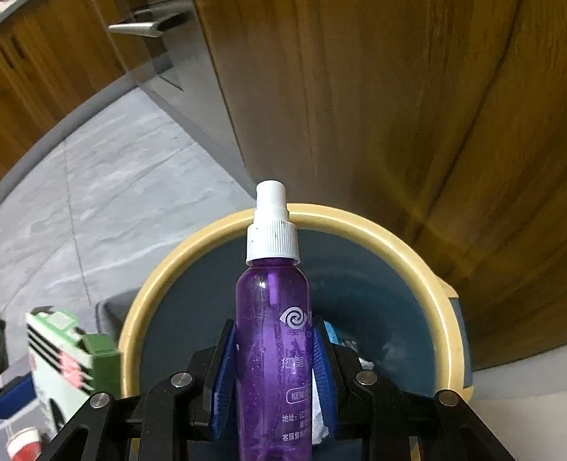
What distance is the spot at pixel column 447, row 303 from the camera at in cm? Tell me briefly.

Roughly 15.9 centimeters from the viewpoint.

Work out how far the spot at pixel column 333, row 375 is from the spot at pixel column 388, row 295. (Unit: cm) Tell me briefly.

About 15.9 centimeters.

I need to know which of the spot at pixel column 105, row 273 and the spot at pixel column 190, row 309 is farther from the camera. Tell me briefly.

Farther: the spot at pixel column 105, row 273

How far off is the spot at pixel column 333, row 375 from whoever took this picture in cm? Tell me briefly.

Estimated at 7.6 centimeters.

